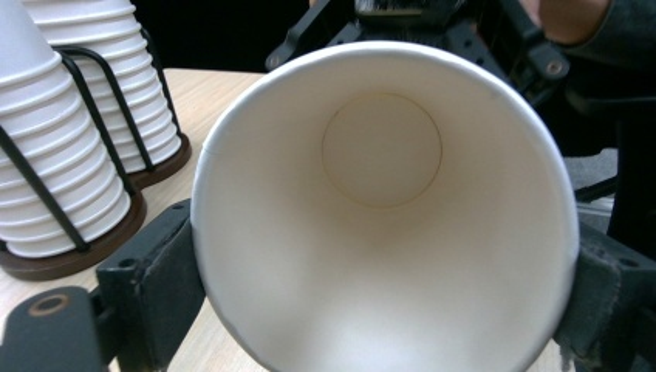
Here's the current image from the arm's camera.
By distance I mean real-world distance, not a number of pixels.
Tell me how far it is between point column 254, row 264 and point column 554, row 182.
about 7.0 cm

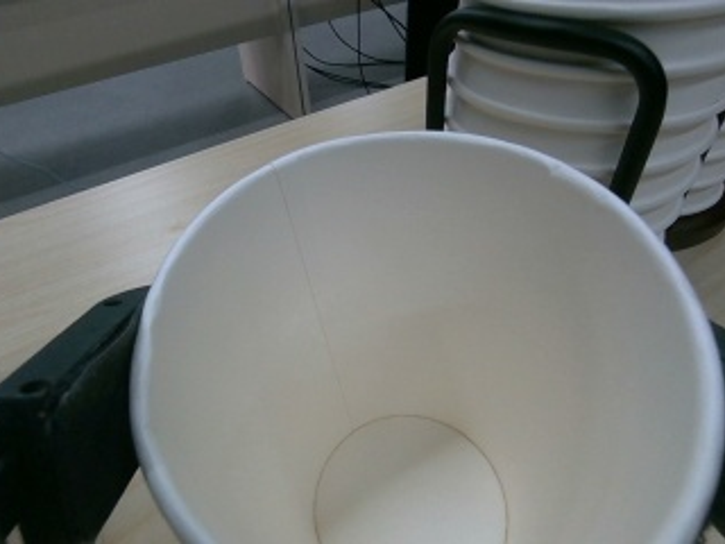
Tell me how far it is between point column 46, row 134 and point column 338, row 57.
about 110.4 cm

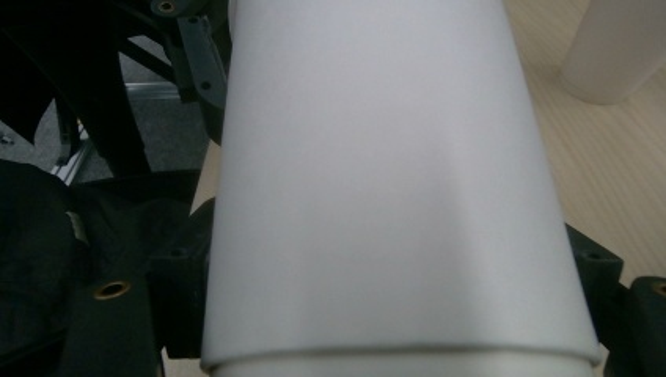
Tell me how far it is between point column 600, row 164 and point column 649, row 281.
about 23.9 cm

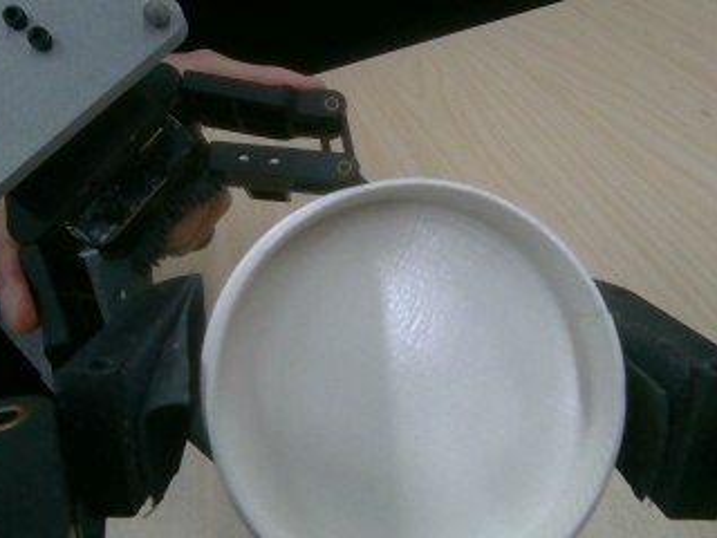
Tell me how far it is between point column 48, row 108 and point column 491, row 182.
about 26.3 cm

